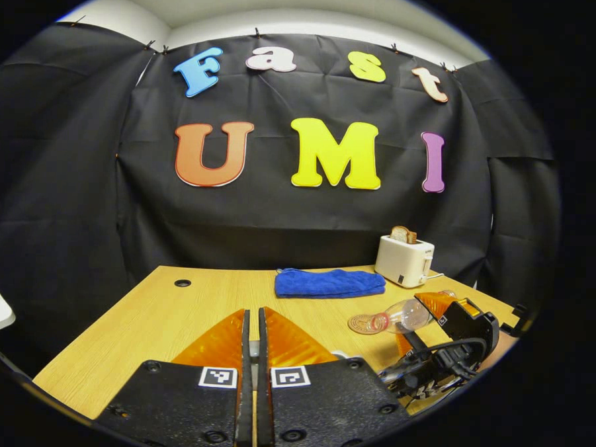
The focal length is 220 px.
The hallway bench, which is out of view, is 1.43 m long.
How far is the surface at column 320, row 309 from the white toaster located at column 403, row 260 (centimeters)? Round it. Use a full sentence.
The estimated distance from the white toaster located at column 403, row 260 to the surface at column 320, row 309 is 33 cm.
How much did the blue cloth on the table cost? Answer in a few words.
Can't tell from the photo.
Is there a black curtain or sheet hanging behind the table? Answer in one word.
Yes
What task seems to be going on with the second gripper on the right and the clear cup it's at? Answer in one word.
Grasping
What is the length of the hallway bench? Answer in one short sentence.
The hallway bench is 1.43 m long.
